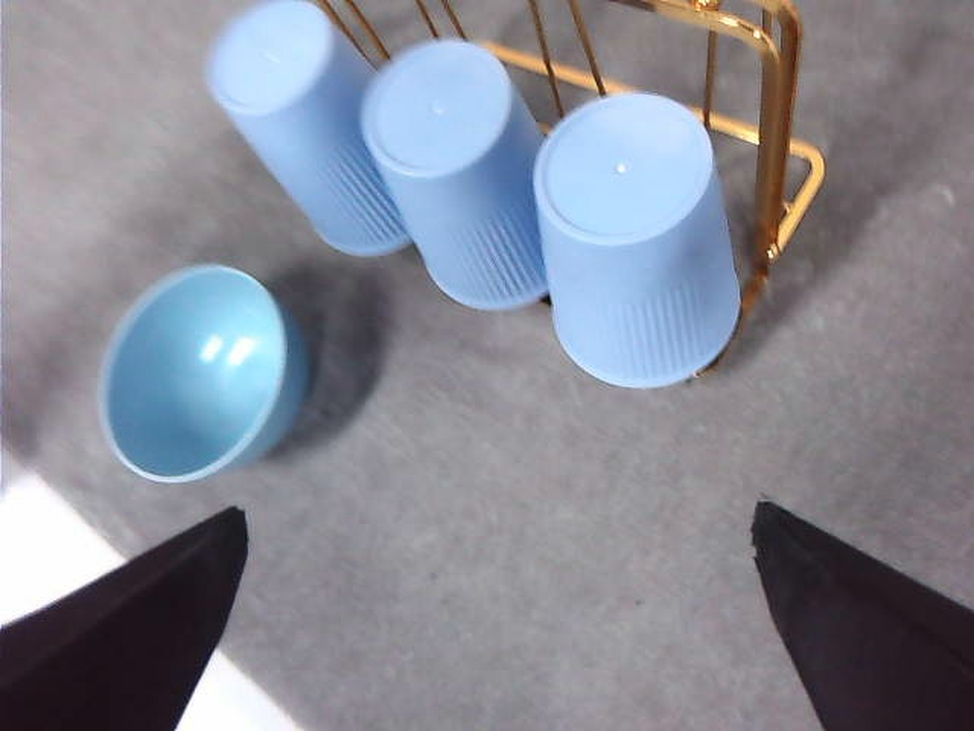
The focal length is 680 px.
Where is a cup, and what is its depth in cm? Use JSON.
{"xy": [627, 183], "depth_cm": 21.3}
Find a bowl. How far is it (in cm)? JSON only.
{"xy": [204, 372], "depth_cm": 41.6}
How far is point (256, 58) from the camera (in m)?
0.281
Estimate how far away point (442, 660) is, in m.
0.340
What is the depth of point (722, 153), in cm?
35.7
